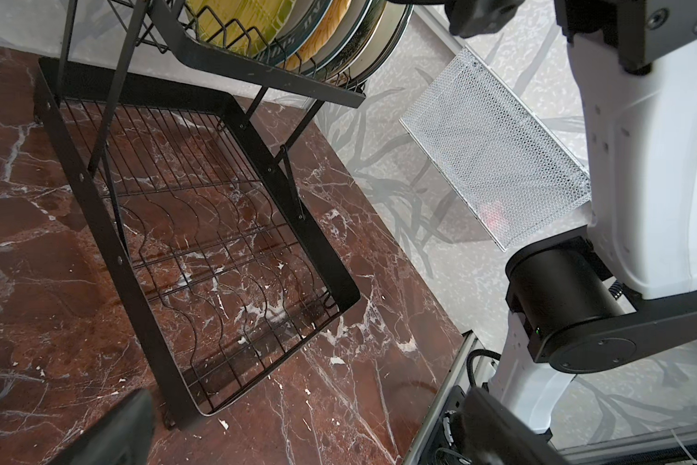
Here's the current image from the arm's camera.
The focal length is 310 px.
[request] Which way should the dish rack at (232, 278) slide to reach the nearer side edge of the photo, left or right? Return JSON.
[reply] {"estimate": "left"}
[request] Suppose the dish rack at (232, 278) gets bumped leftward in the photo. Does that move it toward the centre? Return JSON.
[reply] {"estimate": "no"}
